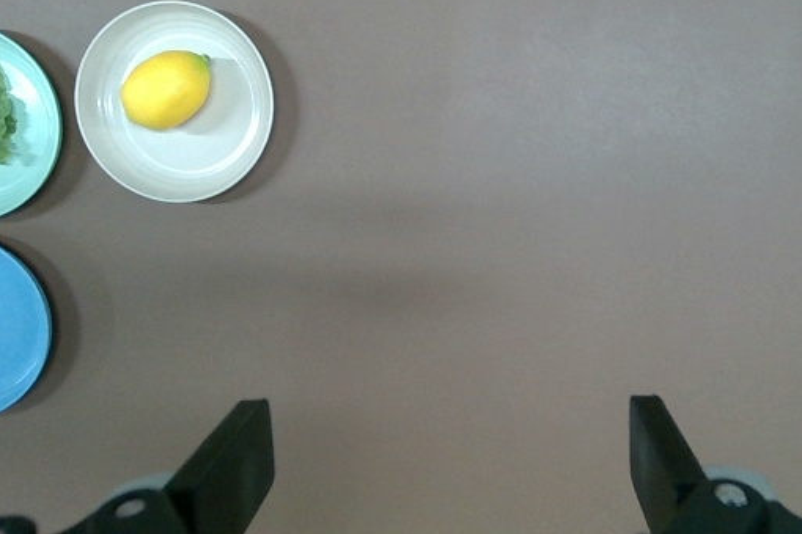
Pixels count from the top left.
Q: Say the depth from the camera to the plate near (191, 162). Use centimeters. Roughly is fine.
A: About 61 centimeters.
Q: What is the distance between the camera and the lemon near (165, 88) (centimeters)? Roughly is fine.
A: About 57 centimeters.
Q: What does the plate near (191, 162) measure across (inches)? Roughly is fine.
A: About 8 inches.
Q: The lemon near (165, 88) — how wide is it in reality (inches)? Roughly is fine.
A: About 3 inches.
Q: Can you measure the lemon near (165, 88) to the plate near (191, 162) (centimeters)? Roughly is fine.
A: About 8 centimeters.
